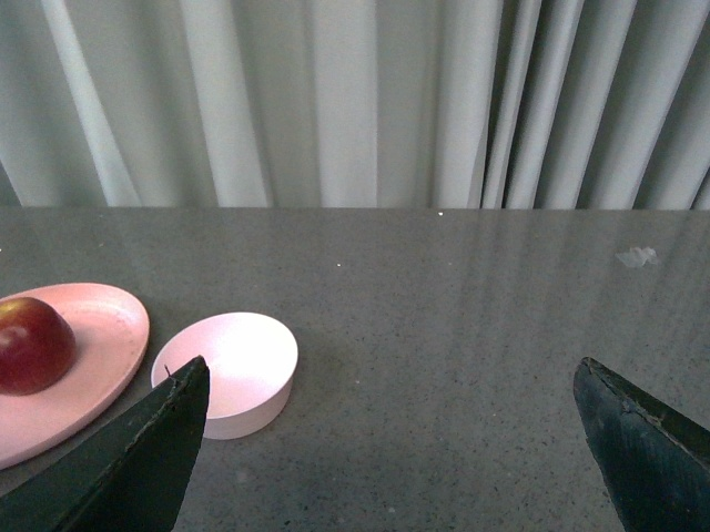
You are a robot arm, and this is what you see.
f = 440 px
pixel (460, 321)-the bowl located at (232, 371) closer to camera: bowl located at (232, 371)
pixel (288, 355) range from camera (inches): 15.5
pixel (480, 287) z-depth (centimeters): 53.4
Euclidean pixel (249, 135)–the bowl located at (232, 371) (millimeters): 390
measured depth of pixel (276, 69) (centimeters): 62.8
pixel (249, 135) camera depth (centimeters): 66.3
